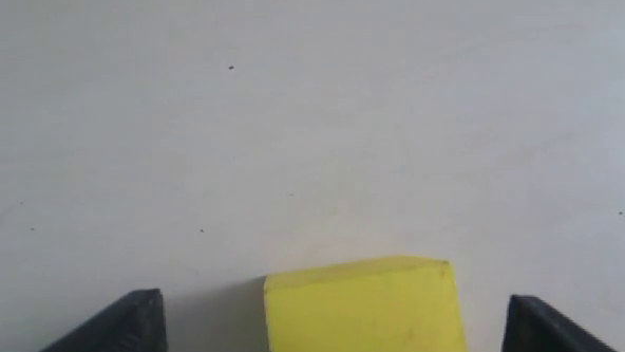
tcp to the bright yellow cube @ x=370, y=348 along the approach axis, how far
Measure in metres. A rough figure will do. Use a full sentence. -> The gripper's remaining advance to be level with the bright yellow cube @ x=370, y=348 is 0.03 metres.
